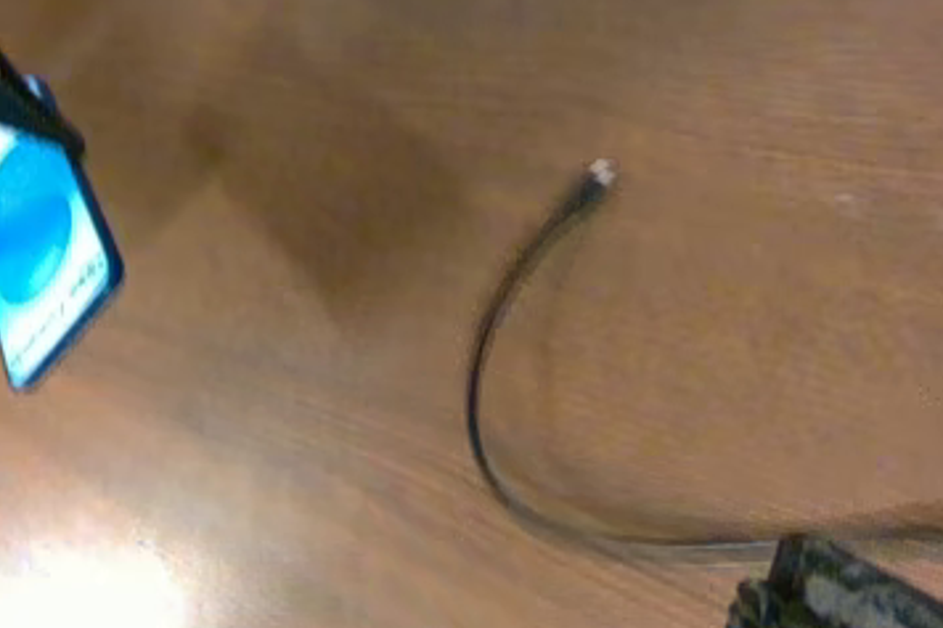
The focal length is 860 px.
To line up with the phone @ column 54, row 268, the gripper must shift left.
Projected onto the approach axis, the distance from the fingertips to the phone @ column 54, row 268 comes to 0.26 meters.
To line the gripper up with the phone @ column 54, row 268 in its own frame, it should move 0.13 meters to the left and 0.09 meters down.
